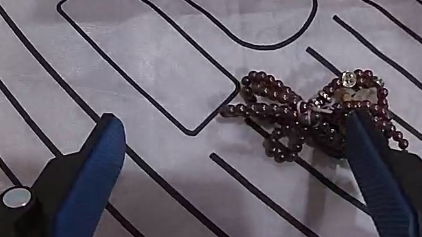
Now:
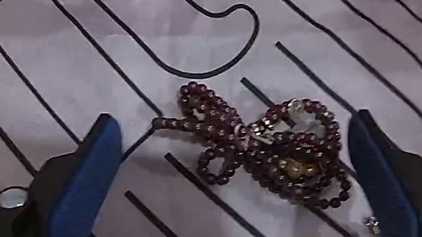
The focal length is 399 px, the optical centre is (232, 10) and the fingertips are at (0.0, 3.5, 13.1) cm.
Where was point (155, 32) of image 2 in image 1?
[226, 12]
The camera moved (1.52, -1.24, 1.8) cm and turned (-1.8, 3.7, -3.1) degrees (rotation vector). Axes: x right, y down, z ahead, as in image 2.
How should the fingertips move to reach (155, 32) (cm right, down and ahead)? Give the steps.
Match in image 1: (226, 12)
Lens distortion: small
Without the rotation = (226, 12) rotated by (1.8, -3.7, 3.1) degrees = (200, -2)
Parallax in x = 200 - 155 = 45 px
Pixels from centre = 200 - 232 = -32 px
Depth = (focal length * move right - pixels from centre * move ahead) / parallax = (399 * 1.52 - (-32) * 1.8) / 45 = (606.48 - (-57.6)) / 45 = 664.08 / 45 = 14.8 cm
Right of the camera = (x - centre x) * depth / focal length = (155 - 232) * 14.8 / 399 = -2.9 cm
Down from the camera = (y - centre y) * depth / focal length = (32 - 10) * 14.8 / 399 = 0.8 cm
From the fingertips = (right, down, depth) - fingertips = (-2.9, 0.8, 14.8) - (0.0, 3.5, 13.1) = (-2.9, -2.7, 1.7) cm
Between the fingers? no
